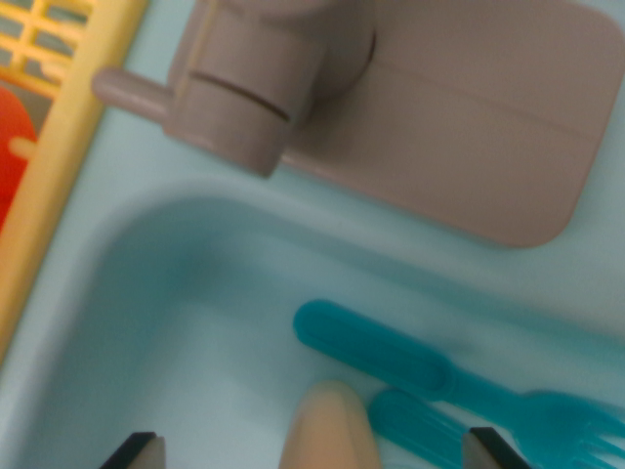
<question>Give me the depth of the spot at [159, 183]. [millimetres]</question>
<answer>about 134mm</answer>
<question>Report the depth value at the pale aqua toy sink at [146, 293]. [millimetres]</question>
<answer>about 167mm</answer>
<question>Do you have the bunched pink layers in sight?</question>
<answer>no</answer>
